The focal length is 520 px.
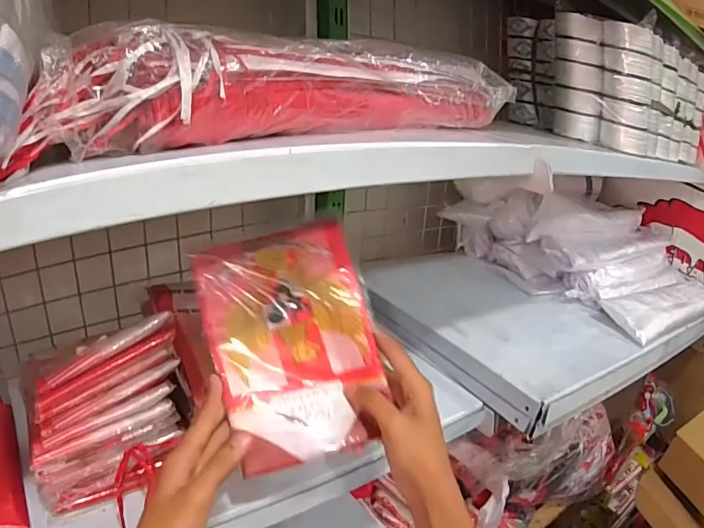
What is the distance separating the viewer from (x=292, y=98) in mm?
365

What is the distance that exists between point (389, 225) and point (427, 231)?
100mm

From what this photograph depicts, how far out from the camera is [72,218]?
0.25m

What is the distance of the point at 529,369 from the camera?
2.042ft

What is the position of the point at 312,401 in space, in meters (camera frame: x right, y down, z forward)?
(-0.032, 0.113, 0.414)

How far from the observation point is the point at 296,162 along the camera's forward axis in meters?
0.33

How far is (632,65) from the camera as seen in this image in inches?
27.12

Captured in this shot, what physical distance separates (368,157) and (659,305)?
29.39 inches

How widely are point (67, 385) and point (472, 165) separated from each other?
1.295ft

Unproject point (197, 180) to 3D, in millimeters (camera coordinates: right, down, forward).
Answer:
(-88, -50, 290)

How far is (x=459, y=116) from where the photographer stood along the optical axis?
53.5 cm

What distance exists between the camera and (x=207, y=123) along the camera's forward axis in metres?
0.32

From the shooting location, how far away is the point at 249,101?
33.9 centimetres

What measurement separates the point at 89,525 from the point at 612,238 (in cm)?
107.4

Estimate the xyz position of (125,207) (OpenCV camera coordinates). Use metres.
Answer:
(-0.123, -0.034, 0.265)

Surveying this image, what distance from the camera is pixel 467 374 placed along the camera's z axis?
642 mm
